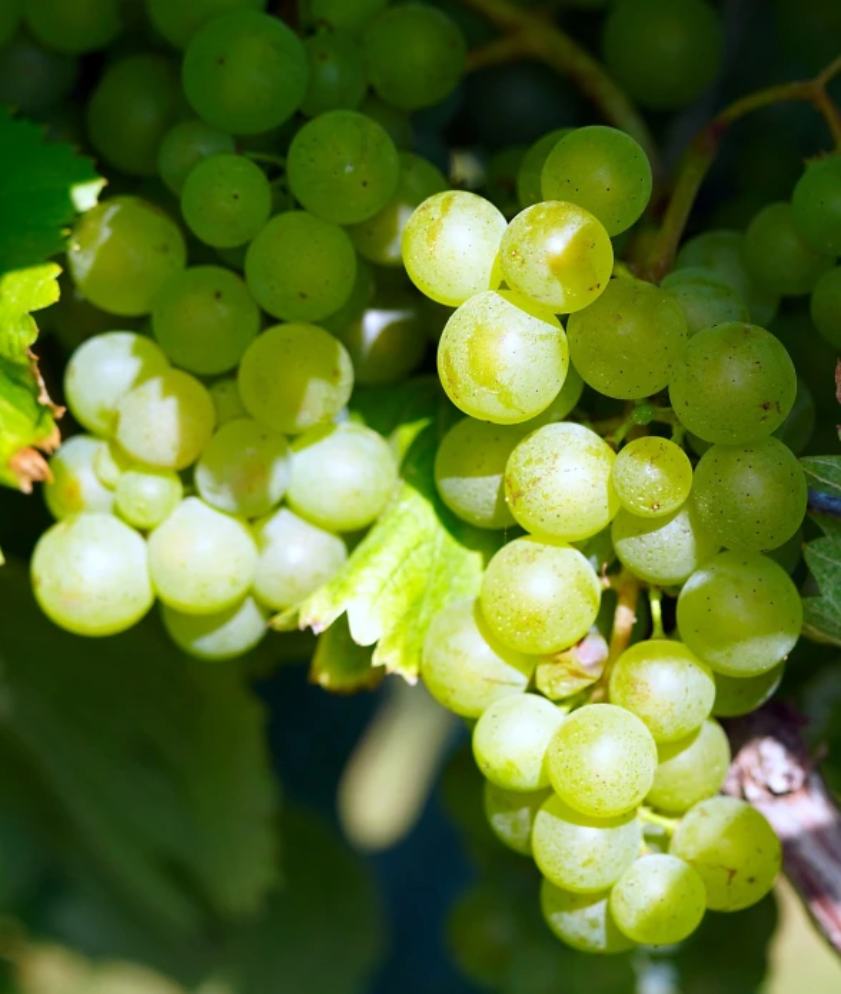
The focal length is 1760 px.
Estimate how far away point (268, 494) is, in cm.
23.7
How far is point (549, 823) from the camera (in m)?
0.221
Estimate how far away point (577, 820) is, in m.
0.219
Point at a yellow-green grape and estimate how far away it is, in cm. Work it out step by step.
Location: (502, 358)
Opposite edges: (482, 293), (521, 421)
Size in pixels = √((521 − 482)² + (421 − 293)²) = 134 px
Real size ≈ 1.6 cm
Distance = focal length × real size / size in pixels = 1760 × 1.6 / 134 = 21.0 cm
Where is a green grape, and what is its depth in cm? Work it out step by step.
Location: (734, 385)
Opposite edges: (680, 419), (785, 351)
Size in pixels = √((785 − 680)² + (419 − 351)²) = 125 px
Real size ≈ 1.5 cm
Distance = focal length × real size / size in pixels = 1760 × 1.5 / 125 = 21.1 cm
